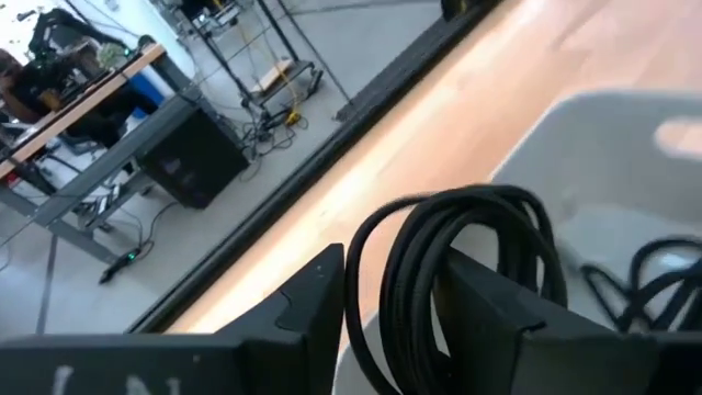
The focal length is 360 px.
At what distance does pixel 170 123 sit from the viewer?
2292 millimetres

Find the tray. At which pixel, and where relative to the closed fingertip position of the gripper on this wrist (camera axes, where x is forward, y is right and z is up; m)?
(614, 143), offset (0.071, 0.124, 0.049)

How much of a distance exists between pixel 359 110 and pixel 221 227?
1.950m

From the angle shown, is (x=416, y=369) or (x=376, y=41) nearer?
(x=416, y=369)

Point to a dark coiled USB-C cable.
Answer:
(461, 237)

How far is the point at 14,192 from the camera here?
2129mm

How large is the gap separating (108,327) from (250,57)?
2.579 metres

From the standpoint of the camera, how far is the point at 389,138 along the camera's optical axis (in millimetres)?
367

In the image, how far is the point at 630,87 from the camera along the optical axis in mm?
267

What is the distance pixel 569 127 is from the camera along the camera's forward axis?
183 millimetres

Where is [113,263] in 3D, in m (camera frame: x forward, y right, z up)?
(2.553, -1.745, -0.452)

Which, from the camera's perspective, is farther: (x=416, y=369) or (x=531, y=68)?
(x=531, y=68)

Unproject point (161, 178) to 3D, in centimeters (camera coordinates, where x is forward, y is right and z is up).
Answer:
(229.4, -124.9, 15.1)

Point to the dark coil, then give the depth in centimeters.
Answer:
(411, 291), 9.1 centimeters

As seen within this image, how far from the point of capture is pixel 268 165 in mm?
2385

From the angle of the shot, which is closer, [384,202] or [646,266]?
[646,266]

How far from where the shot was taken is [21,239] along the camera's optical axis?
362.0 centimetres

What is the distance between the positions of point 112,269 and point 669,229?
9.954 feet

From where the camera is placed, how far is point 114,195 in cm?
266.3

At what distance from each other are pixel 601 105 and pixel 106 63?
9.643 ft
